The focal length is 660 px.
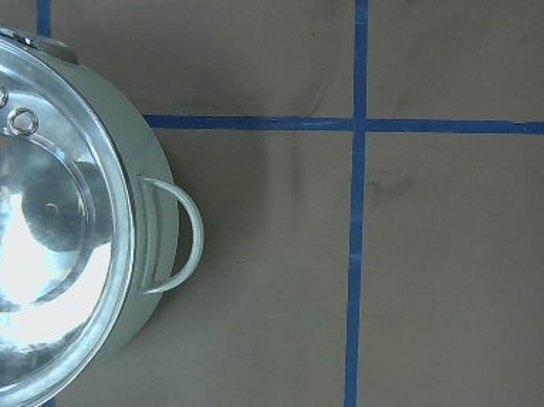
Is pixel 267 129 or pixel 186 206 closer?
pixel 186 206

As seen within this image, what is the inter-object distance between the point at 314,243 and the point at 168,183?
0.141 meters

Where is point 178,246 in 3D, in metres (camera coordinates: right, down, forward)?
(-0.073, 0.034, 0.521)

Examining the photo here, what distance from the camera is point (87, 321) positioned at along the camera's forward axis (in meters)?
0.400

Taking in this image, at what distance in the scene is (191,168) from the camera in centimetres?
51.9

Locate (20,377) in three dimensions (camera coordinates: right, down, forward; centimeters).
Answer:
(-15.2, 10.6, 40.3)

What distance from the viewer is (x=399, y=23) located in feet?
1.649

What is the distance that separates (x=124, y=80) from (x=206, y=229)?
0.130 metres

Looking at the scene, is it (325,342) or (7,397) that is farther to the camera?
(325,342)

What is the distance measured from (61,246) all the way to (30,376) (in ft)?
0.267

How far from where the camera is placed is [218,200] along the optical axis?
1.703 feet

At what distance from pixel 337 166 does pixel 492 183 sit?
0.122 meters

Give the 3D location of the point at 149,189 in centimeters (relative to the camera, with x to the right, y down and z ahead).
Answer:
(-7.6, -0.9, 41.9)

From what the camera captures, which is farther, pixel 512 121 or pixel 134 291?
pixel 512 121

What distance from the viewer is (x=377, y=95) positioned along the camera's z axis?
1.663 feet

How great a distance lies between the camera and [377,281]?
0.516 m

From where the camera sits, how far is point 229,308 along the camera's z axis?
0.524 metres

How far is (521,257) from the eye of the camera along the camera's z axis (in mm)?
508

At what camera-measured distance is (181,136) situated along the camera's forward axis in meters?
0.518

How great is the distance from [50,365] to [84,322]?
0.107 feet

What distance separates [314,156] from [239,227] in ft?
0.267
